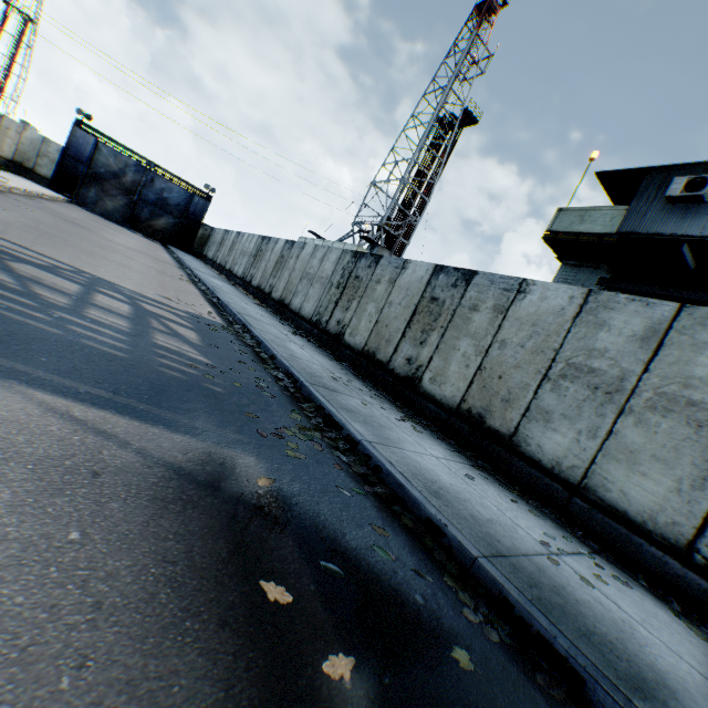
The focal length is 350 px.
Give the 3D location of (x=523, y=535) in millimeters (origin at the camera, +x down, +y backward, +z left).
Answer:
(1975, -3842, -1843)

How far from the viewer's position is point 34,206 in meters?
14.0

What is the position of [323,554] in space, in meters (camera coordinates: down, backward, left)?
(1.34, -2.37, 0.20)

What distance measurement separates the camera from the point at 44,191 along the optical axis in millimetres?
22422

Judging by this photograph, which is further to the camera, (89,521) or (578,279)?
(578,279)

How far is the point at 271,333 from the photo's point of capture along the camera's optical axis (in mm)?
9516

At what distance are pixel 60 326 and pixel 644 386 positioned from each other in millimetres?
7326

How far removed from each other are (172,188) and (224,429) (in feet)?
122

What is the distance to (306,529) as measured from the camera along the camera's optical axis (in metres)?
2.54

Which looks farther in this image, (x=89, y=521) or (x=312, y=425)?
(x=312, y=425)

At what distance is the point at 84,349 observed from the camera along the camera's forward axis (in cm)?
368

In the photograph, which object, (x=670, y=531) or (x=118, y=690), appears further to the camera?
(x=670, y=531)

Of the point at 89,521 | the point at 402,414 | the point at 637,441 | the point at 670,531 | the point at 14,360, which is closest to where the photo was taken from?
the point at 89,521

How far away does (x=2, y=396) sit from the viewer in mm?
2379

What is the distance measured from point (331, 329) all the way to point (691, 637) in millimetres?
9821

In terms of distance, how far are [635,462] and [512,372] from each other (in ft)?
7.22

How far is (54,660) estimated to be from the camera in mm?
1212

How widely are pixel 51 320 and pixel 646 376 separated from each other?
7.51m

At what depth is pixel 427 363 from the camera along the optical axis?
7.97 meters

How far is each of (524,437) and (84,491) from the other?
5.83 m

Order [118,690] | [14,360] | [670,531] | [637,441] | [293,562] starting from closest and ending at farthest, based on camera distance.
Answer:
[118,690] → [293,562] → [14,360] → [670,531] → [637,441]

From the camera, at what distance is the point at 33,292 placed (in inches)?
180

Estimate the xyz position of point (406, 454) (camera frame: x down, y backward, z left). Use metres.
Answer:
(1.33, -4.71, -0.70)
